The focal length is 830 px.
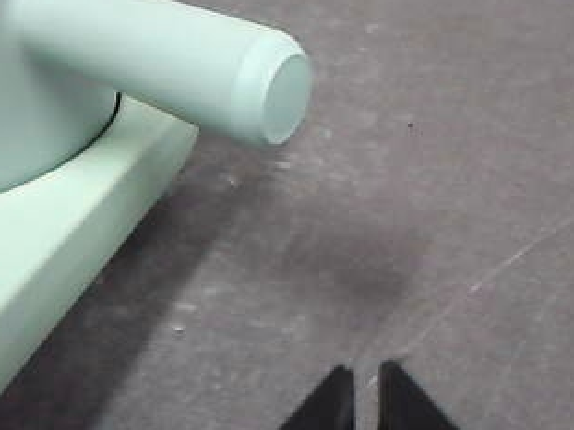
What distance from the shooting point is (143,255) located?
0.333m

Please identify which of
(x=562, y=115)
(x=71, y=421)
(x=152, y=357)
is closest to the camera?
(x=71, y=421)

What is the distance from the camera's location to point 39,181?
0.272 m

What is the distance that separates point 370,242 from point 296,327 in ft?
0.199

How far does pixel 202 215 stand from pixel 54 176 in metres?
0.092

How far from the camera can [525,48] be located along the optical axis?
522mm

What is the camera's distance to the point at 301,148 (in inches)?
16.01

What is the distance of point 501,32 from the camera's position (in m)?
0.542

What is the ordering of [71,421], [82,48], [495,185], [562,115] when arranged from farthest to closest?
[562,115]
[495,185]
[71,421]
[82,48]

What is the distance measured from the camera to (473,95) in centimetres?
46.5

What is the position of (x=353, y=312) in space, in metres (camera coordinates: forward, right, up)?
(0.311, 0.025, -0.037)

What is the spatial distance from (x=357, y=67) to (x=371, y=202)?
0.460ft

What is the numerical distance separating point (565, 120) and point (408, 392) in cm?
37.1

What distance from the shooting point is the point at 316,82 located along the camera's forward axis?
46.7 cm

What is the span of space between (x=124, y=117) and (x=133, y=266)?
6.0 centimetres

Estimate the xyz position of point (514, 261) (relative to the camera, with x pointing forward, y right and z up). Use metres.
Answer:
(0.342, 0.095, -0.019)

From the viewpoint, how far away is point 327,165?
39.5 cm

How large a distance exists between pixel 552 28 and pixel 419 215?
0.259m

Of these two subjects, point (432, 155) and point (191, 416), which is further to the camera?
point (432, 155)

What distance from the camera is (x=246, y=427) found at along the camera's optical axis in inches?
10.49

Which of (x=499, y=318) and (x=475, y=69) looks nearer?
(x=499, y=318)

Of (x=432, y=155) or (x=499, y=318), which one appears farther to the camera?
(x=432, y=155)

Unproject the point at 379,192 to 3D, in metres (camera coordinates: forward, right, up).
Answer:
(0.378, 0.042, 0.010)
